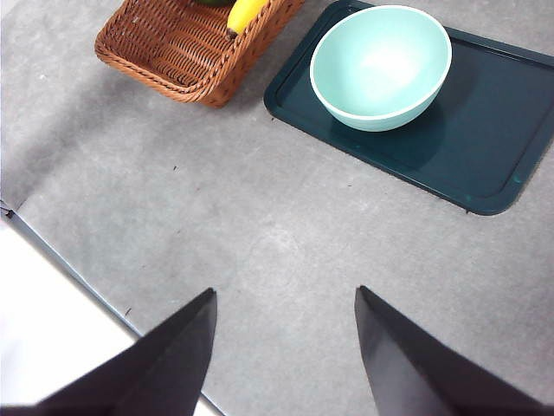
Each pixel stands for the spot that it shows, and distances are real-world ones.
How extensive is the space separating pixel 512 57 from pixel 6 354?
22.99 inches

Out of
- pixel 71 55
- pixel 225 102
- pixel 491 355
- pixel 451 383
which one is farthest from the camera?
pixel 71 55

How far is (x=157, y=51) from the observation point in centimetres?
50.2

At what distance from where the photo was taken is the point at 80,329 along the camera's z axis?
1.285 ft

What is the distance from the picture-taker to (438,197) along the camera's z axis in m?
0.34

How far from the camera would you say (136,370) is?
3.02 inches

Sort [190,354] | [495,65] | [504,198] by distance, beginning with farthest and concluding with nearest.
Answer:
[495,65] > [504,198] > [190,354]

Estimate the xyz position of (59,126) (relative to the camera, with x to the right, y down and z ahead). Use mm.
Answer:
(-296, -106, 517)

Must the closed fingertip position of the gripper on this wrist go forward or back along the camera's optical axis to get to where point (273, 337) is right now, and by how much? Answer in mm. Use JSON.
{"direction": "forward", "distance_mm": 215}

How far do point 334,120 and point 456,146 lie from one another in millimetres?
118

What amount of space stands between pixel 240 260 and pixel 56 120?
34.3 centimetres

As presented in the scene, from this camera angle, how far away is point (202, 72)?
0.47 meters

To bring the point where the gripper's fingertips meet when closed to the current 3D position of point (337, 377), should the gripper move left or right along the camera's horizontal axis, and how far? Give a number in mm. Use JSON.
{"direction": "right", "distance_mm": 41}

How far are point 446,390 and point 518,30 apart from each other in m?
0.42

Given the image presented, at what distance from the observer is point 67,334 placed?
15.52 inches

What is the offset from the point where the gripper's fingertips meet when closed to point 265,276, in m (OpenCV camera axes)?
(-0.018, 0.035, 0.237)

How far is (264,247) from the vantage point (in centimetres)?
37.1

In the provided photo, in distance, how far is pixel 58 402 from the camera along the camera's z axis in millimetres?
67

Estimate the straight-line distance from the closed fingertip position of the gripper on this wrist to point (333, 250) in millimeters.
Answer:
233

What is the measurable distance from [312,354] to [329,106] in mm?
211

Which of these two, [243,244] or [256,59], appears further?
[256,59]

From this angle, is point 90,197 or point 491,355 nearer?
point 491,355

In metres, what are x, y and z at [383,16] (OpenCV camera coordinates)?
(0.092, -0.178, 0.365)

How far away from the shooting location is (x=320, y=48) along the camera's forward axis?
0.36m

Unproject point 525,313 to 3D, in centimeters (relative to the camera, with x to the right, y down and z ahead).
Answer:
(18.1, 8.0, 29.3)

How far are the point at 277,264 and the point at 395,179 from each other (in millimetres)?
134

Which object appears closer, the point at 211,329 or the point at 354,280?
the point at 211,329
